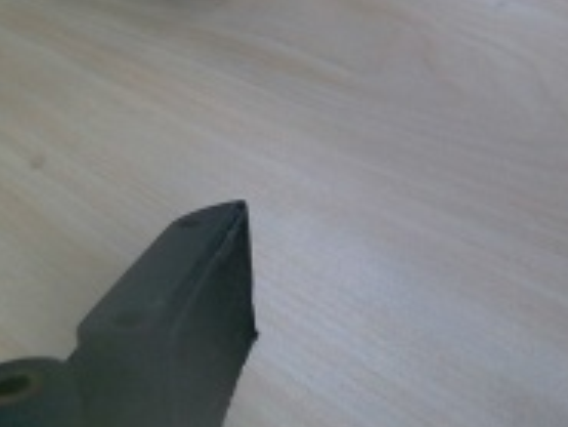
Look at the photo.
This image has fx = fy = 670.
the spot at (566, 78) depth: 19 centimetres
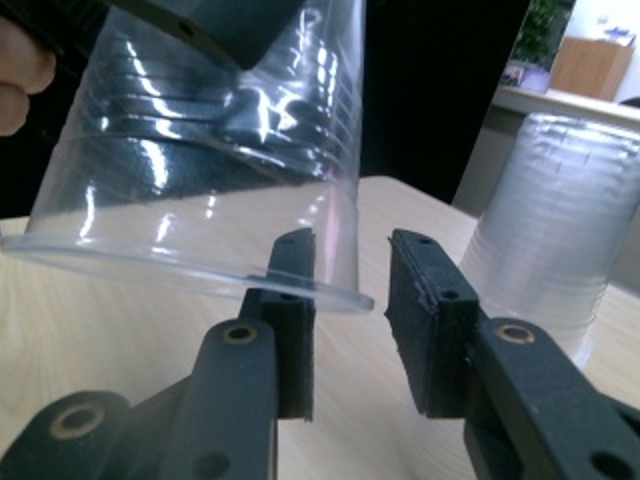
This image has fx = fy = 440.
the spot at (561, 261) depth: 17 centimetres
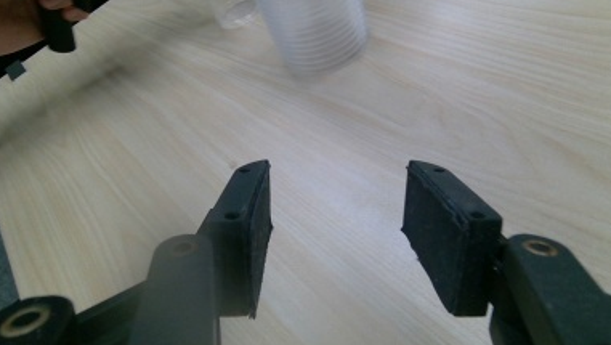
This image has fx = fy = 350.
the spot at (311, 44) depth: 23 centimetres
